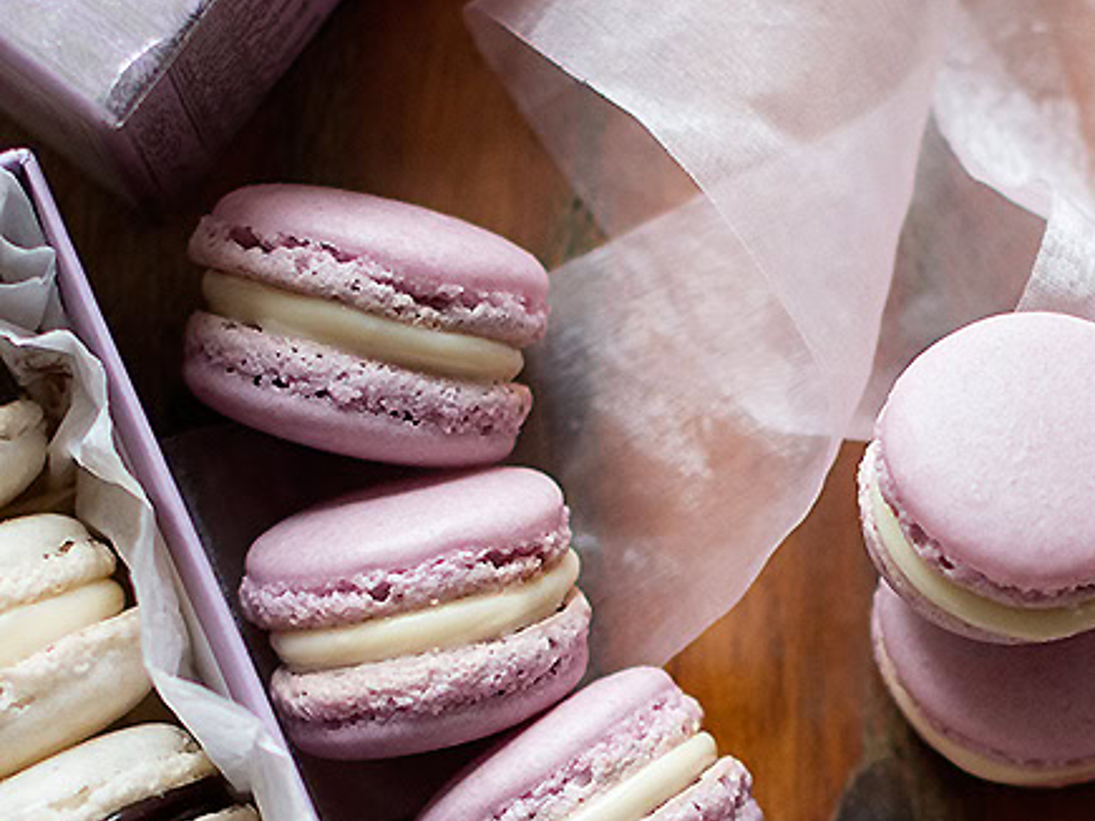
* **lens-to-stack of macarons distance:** 43.3 centimetres.
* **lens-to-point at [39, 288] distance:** 42.7 centimetres.
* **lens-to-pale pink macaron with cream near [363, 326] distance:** 43.1 centimetres.
